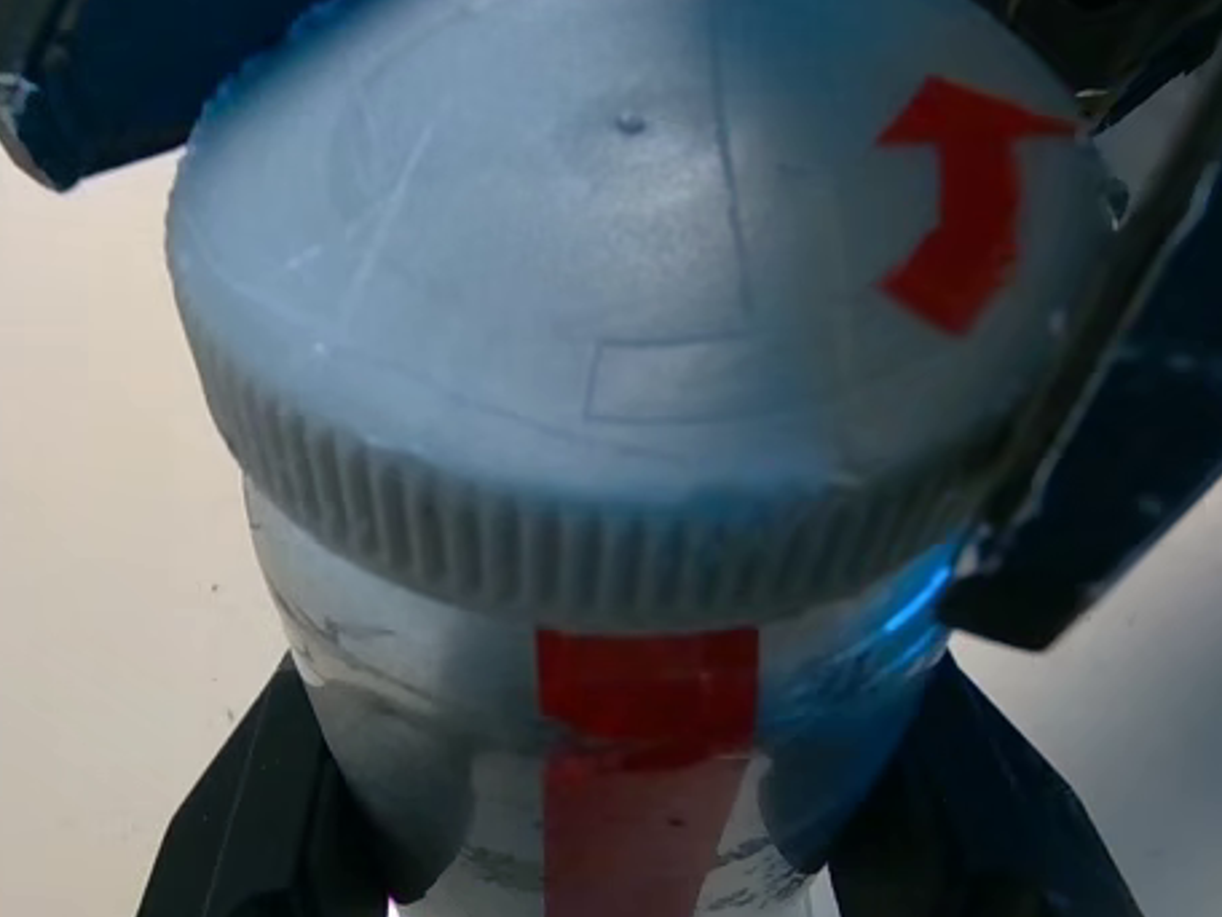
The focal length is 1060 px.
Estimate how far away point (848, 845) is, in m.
0.097
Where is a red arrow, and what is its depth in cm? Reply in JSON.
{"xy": [955, 272], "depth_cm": 5.7}
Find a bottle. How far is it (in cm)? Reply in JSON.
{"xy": [620, 280], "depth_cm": 5.9}
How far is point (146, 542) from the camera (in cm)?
27.9
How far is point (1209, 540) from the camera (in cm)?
29.4
